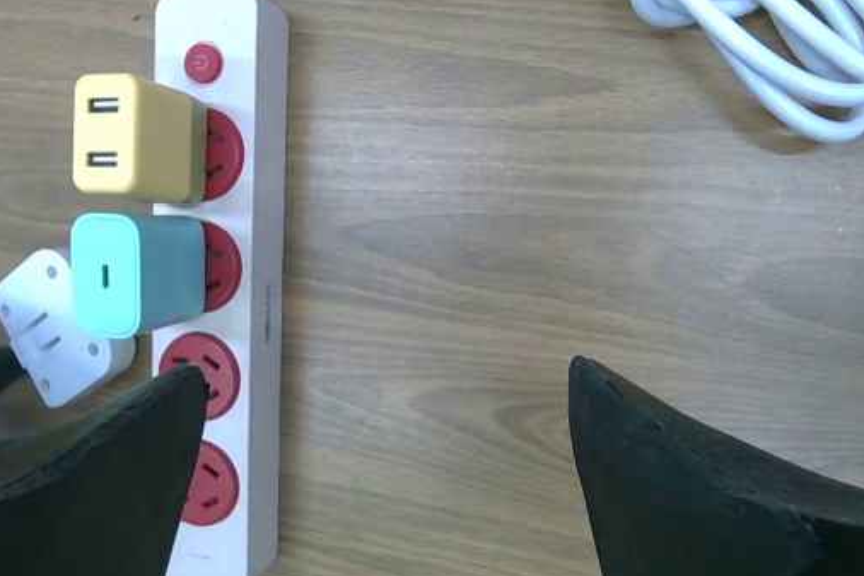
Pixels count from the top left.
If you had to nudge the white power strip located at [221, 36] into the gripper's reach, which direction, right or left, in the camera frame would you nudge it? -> right
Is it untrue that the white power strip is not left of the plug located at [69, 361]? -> no
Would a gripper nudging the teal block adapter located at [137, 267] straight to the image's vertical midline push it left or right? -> right
